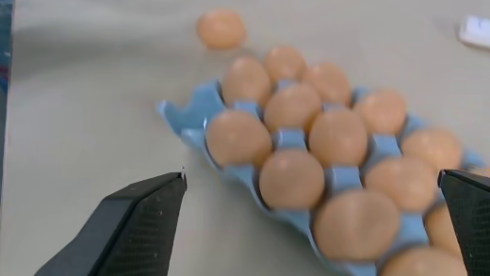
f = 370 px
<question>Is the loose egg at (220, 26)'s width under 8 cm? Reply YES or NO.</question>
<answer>YES</answer>
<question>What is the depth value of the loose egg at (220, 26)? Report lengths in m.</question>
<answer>Relative to the camera, the loose egg at (220, 26) sits at a depth of 0.378 m.</answer>
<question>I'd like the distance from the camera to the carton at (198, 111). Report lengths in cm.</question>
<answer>Seen from the camera, the carton at (198, 111) lies at a depth of 29.0 cm.</answer>
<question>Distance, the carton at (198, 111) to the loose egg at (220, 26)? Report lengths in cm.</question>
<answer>The distance from the carton at (198, 111) to the loose egg at (220, 26) is 13.0 cm.</answer>
